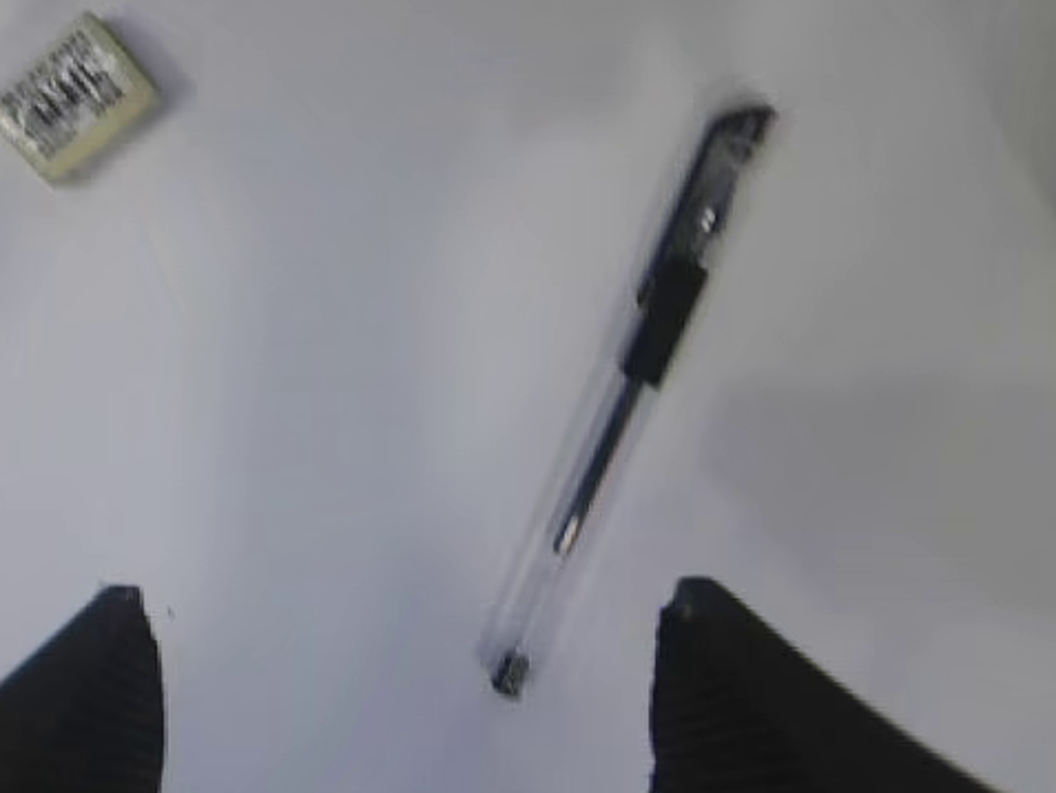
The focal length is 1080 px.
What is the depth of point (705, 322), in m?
0.266
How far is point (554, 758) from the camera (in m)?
0.281
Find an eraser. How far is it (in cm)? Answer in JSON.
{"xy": [76, 96], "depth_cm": 24.1}
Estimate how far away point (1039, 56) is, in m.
0.260
